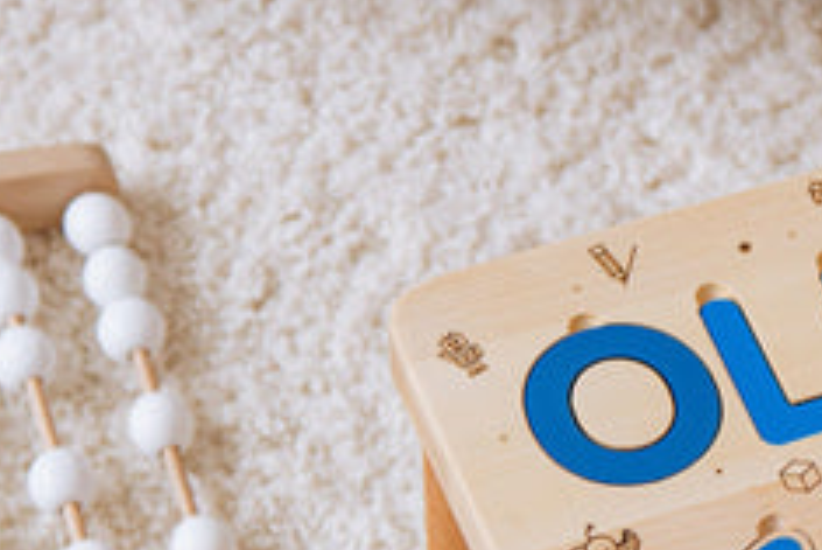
Question: Tell me if the blue letter o located at (620, 457) would slide into a 0.14 metres opening without touching the sides.
[A] No
[B] Yes
Answer: B

Question: What is the depth value of the blue letter o located at (620, 457)?
[A] 6.10 metres
[B] 11.94 metres
[C] 1.59 metres
[D] 3.11 metres
Answer: C

